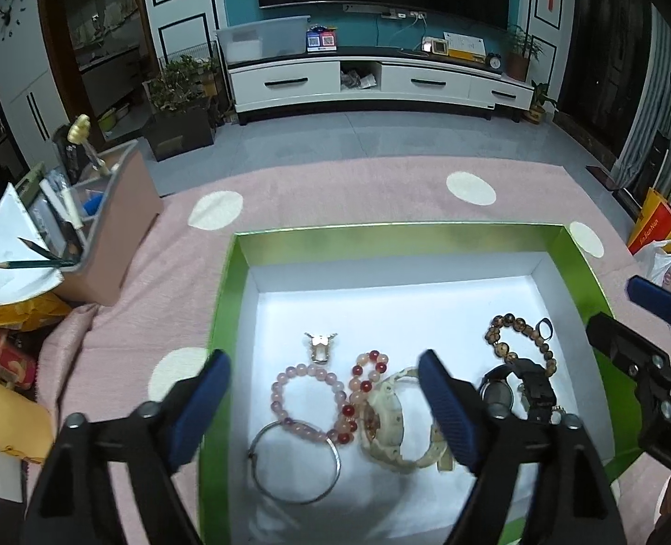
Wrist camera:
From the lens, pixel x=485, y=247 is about 208 mm away.
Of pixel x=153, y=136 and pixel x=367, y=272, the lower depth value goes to pixel x=367, y=272.
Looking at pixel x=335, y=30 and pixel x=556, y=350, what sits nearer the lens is pixel x=556, y=350.
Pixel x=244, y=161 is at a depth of 1226 mm.
